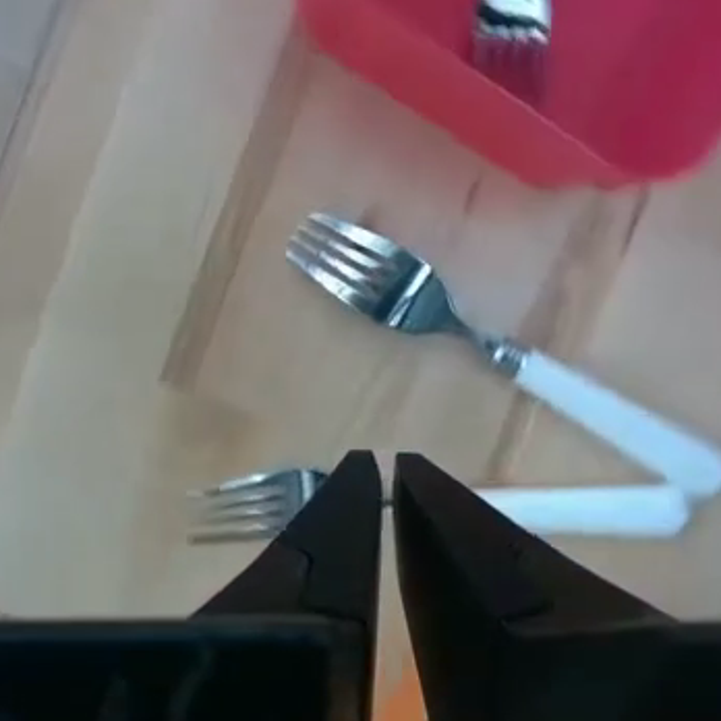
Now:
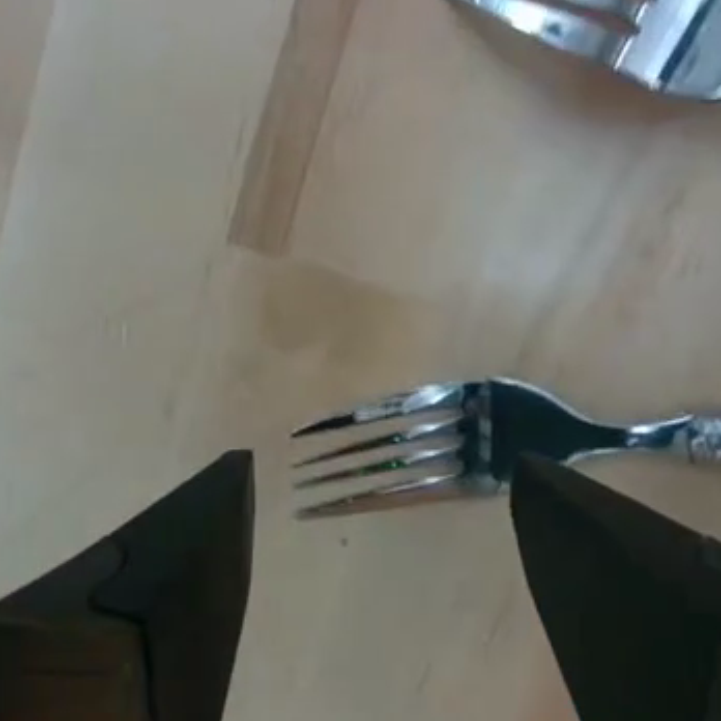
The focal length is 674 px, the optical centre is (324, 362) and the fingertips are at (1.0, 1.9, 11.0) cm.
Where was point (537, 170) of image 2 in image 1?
[334, 359]
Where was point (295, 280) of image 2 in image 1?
[198, 406]
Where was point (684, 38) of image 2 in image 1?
[410, 304]
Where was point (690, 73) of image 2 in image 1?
[411, 319]
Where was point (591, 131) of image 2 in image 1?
[365, 341]
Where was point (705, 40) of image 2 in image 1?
[419, 304]
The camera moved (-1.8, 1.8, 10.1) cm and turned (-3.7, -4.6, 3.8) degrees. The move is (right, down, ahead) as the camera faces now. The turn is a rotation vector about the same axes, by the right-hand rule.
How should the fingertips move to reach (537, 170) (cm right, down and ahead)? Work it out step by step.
Match in image 1: (334, 359)
Lens distortion: small
Corrected for the turn = (334, 359) rotated by (3.7, 4.6, -3.8) degrees = (387, 313)
Shift in x = 387 − 537 = -150 px
Pixels from centre = 387 − 324 = 63 px
Depth = (focal length × move right − pixels from centre × move ahead) / shift = (674 × (-1.8) − 63 × 10.1) / (-150) = (-1213.2 − 636.3) / (-150) = -1849.5 / (-150) = 12.3 cm
Right of the camera = (x − centre x) × depth / focal length = (537 − 324) × 12.3 / 674 = 3.9 cm
Down from the camera = (y − centre y) × depth / focal length = (170 − 362) × 12.3 / 674 = -3.5 cm
Offset = (right, down, depth) − fingertips = (3.9, -3.5, 12.3) − (1.0, 1.9, 11.0) = (2.9, -5.4, 1.3) cm
Would the fingertips close on that exact spot? no
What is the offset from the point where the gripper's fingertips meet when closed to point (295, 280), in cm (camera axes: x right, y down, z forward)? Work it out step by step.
Match in image 1: (198, 406)
Lens distortion: small
Corrected for the turn = (198, 406) rotated by (3.7, 4.6, -3.8) degrees = (255, 369)
Shift in y = 369 − 280 = 89 px
Pixels from centre = 369 − 362 = 7 px
Depth = (focal length × move down − pixels from centre × move ahead) / shift = (674 × 1.8 − 7 × 10.1) / 89 = (1213.2 − 70.7) / 89 = 1142.5 / 89 = 12.8 cm
Right of the camera = (x − centre x) × depth / focal length = (295 − 324) × 12.8 / 674 = -0.6 cm
Down from the camera = (y − centre y) × depth / focal length = (280 − 362) × 12.8 / 674 = -1.6 cm
Offset = (right, down, depth) − fingertips = (-0.6, -1.6, 12.8) − (1.0, 1.9, 11.0) = (-1.6, -3.5, 1.8) cm
Would the fingertips close on that exact spot? no
